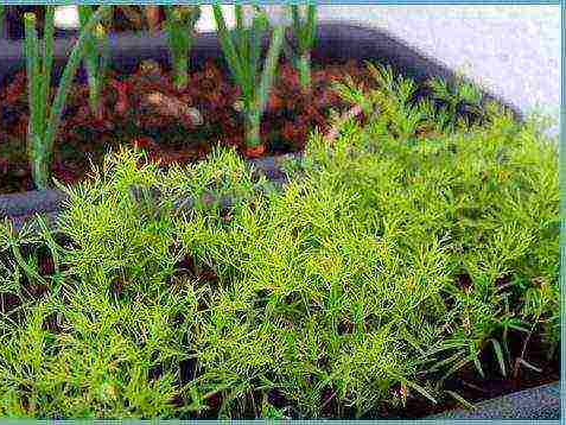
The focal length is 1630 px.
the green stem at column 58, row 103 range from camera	119.0 cm
